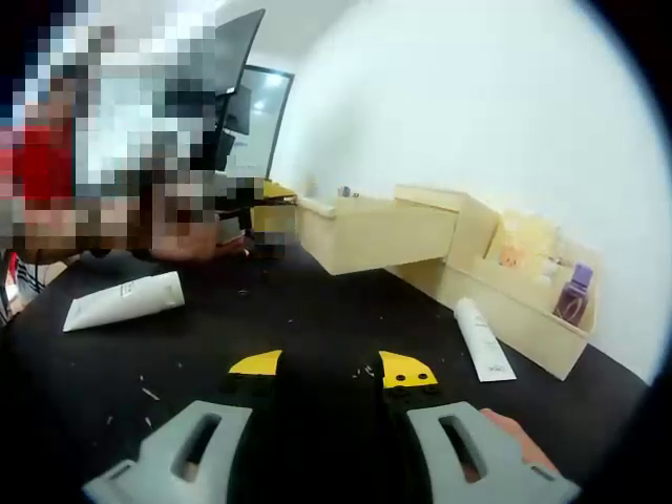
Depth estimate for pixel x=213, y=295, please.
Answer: Roughly 0.179 m.
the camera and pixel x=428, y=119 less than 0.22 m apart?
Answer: No
